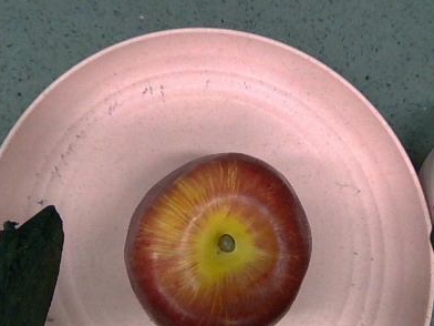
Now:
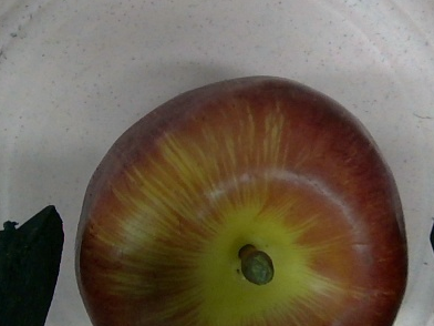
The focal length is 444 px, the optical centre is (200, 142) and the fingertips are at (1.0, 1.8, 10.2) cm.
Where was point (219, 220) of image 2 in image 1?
[207, 219]
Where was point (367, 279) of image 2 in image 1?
[283, 249]
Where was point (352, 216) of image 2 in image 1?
[272, 215]
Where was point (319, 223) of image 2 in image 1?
[256, 220]
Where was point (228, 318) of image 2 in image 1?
[212, 272]
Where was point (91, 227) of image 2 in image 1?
[140, 227]
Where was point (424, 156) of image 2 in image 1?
[346, 211]
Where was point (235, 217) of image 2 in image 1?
[214, 218]
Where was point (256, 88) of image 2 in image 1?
[224, 156]
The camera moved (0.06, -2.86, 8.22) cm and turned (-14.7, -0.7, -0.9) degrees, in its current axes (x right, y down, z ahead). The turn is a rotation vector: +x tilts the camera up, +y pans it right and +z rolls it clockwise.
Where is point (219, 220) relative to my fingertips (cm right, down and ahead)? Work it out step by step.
In image 1: (207, 219)
Lens distortion: small
Without the rotation = (207, 219) rotated by (14.7, 0.7, 0.9) degrees = (212, 104)
Parallax in y = 104 − 220 = -116 px
Pixels from centre = 104 − 142 = -38 px
Depth = (focal length × move down − pixels from centre × move ahead) / parallax = (444 × (-2.86) − (-38) × 8.22) / (-116) = (-1269.84 − (-312.36)) / (-116) = -957.48 / (-116) = 8.3 cm
Right of the camera = (x − centre x) × depth / focal length = (219 − 200) × 8.3 / 444 = 0.4 cm
Down from the camera = (y − centre y) × depth / focal length = (220 − 142) × 8.3 / 444 = 1.5 cm
Offset = (right, down, depth) − fingertips = (0.4, 1.5, 8.3) − (1.0, 1.8, 10.2) = (-0.6, -0.3, -1.9) cm
Between the fingers? maybe
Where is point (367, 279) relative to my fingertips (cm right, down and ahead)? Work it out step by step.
In image 1: (283, 249)
Lens distortion: small
Without the rotation = (283, 249) rotated by (14.7, 0.7, 0.9) degrees = (285, 134)
Parallax in y = 134 − 279 = -145 px
Pixels from centre = 134 − 142 = -8 px
Depth = (focal length × move down − pixels from centre × move ahead) / parallax = (444 × (-2.86) − (-8) × 8.22) / (-145) = (-1269.84 − (-65.76)) / (-145) = -1204.08 / (-145) = 8.3 cm
Right of the camera = (x − centre x) × depth / focal length = (367 − 200) × 8.3 / 444 = 3.1 cm
Down from the camera = (y − centre y) × depth / focal length = (279 − 142) × 8.3 / 444 = 2.6 cm
Offset = (right, down, depth) − fingertips = (3.1, 2.6, 8.3) − (1.0, 1.8, 10.2) = (2.1, 0.8, -1.9) cm
Between the fingers? maybe
